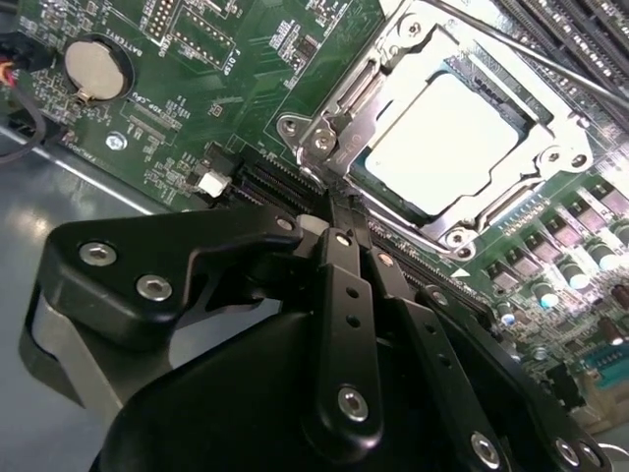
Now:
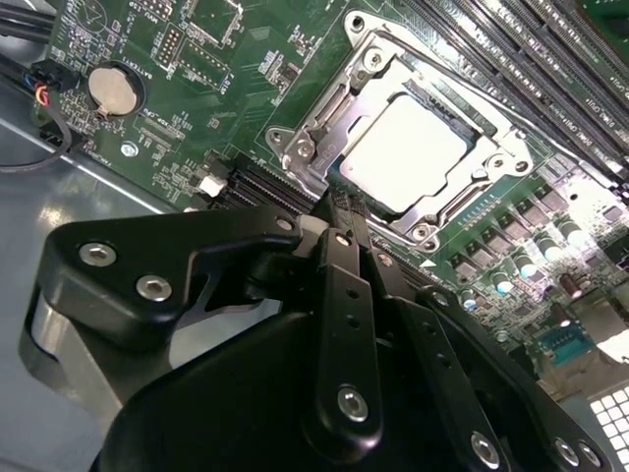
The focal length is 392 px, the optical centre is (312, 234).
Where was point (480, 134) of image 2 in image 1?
[534, 121]
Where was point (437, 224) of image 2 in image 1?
[476, 229]
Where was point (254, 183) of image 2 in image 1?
[262, 181]
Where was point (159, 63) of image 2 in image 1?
[150, 36]
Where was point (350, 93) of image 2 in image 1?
[380, 72]
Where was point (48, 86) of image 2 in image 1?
[14, 62]
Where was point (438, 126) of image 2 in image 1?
[485, 112]
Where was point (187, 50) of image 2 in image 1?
[183, 20]
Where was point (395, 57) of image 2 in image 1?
[437, 26]
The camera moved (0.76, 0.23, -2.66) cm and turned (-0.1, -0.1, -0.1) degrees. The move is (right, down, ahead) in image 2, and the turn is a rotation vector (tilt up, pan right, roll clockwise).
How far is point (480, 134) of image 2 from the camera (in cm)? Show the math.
Match in image 1: (534, 121)
Lens distortion: small
Corrected for the turn = (534, 121) rotated by (0.1, 0.1, 0.1) degrees = (535, 121)
Parallax in x = 535 − 480 = 55 px
Pixels from centre = 535 − 312 = 223 px
Depth = (focal length × move right − pixels from centre × move ahead) / parallax = (392 × 0.76 − 223 × (-2.66)) / 55 = (297.92 − (-593.18)) / 55 = 891.1 / 55 = 16.2 cm
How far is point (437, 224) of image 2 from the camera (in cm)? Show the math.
Match in image 1: (476, 229)
Lens distortion: small
Corrected for the turn = (476, 229) rotated by (0.1, 0.1, 0.1) degrees = (477, 229)
Parallax in x = 477 − 437 = 40 px
Pixels from centre = 477 − 312 = 165 px
Depth = (focal length × move right − pixels from centre × move ahead) / parallax = (392 × 0.76 − 165 × (-2.66)) / 40 = (297.92 − (-438.9)) / 40 = 736.82 / 40 = 18.4 cm
